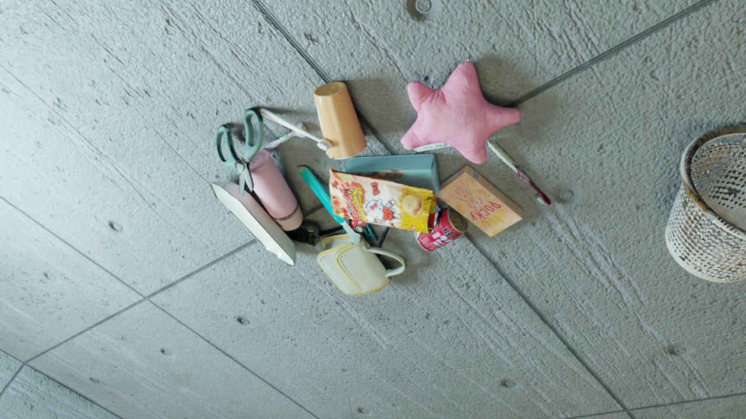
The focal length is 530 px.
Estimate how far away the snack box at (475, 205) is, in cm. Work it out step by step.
Edges: (449, 177), (510, 226)
Real size across the line of sight ≈ 15.3 cm
Size in the image = sqrt((510 - 449)^2 + (226 - 177)^2) = 78 px
Distance = focal length * real size / size in the image = 530 * 15.3 / 78 = 104.0 cm
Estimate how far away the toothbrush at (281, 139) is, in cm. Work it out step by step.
Edges: (260, 149), (302, 123)
Real size across the line of sight ≈ 10.0 cm
Size in the image = sqrt((302 - 260)^2 + (149 - 123)^2) = 49 px
Distance = focal length * real size / size in the image = 530 * 10.0 / 49 = 108.2 cm
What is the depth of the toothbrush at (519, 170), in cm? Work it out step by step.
Edges: (487, 140), (548, 205)
Real size across the line of sight ≈ 16.5 cm
Size in the image = sqrt((548 - 487)^2 + (205 - 140)^2) = 89 px
Distance = focal length * real size / size in the image = 530 * 16.5 / 89 = 98.3 cm
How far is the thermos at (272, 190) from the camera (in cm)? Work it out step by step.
Edges: (254, 157), (296, 228)
Real size across the line of sight ≈ 17.5 cm
Size in the image = sqrt((296 - 254)^2 + (228 - 157)^2) = 82 px
Distance = focal length * real size / size in the image = 530 * 17.5 / 82 = 113.1 cm
